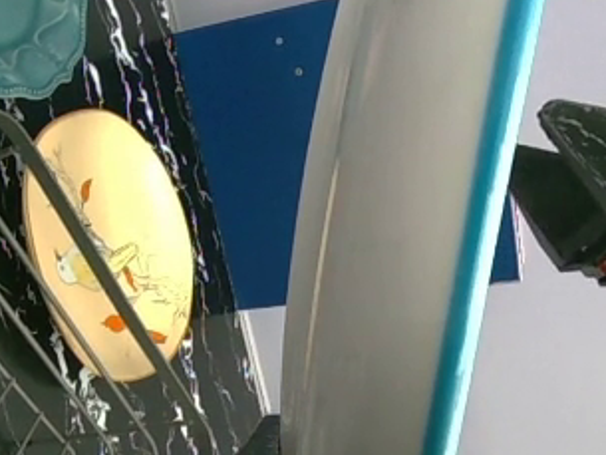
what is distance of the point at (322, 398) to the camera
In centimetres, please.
~6.7 centimetres
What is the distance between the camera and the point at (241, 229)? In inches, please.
~31.3 inches
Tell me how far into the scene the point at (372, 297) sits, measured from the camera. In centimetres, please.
~6.3 centimetres
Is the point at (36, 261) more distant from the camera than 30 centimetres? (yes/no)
yes
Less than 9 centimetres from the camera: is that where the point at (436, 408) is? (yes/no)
yes
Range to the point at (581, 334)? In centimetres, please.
~78.8 centimetres
